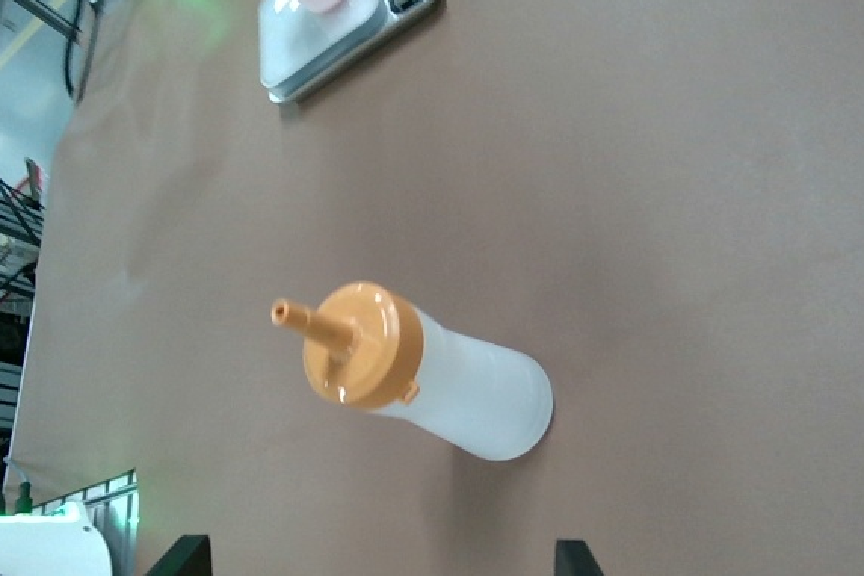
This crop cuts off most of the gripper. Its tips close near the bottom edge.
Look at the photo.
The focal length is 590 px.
Where do I need to move, side to side and up and down, to be pointing at the bottle at x=378, y=357? Answer in cm. Round it.
1 left / 4 up

What is the forward (approach-axis) distance from the jaw tips to the bottle at x=378, y=357? Answer in cm. Round it.
8

